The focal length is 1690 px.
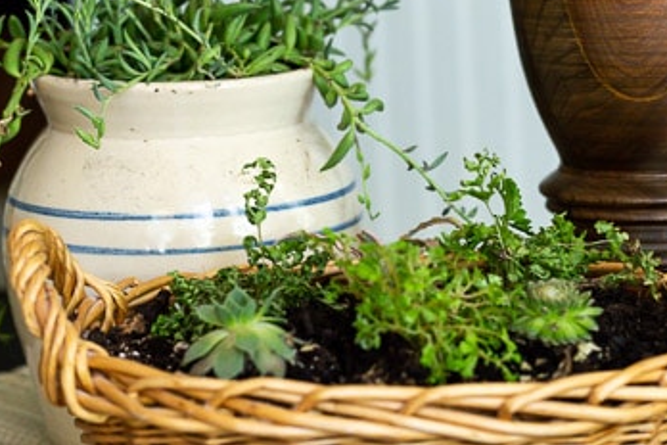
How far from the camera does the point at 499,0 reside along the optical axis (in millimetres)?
1961

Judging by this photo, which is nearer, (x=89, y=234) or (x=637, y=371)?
(x=637, y=371)

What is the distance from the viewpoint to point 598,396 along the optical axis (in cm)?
66

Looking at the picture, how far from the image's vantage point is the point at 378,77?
2109mm

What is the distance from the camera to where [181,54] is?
89 cm

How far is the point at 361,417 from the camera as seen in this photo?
65 centimetres

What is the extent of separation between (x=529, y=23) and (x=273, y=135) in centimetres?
15

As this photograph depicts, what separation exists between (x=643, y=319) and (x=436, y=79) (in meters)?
1.31

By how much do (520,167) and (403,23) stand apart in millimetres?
227

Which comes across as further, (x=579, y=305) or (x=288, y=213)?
(x=288, y=213)

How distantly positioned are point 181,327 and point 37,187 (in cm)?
19

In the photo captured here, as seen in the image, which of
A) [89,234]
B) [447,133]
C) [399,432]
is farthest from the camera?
[447,133]

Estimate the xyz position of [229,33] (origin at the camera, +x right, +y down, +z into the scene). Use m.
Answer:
(-0.05, -0.10, 0.88)

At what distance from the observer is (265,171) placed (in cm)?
83

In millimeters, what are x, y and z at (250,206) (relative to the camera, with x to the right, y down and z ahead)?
(-43, -8, 865)

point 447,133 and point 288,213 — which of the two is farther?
point 447,133

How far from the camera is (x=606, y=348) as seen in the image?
715mm

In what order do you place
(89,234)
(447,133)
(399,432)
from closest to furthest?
(399,432)
(89,234)
(447,133)

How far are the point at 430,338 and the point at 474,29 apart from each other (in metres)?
1.34

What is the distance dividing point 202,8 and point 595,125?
0.22 metres

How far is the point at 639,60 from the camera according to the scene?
86cm

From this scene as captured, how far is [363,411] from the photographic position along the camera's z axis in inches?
25.6

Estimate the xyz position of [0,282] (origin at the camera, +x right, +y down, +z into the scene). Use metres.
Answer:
(-0.69, 0.12, 3.53)
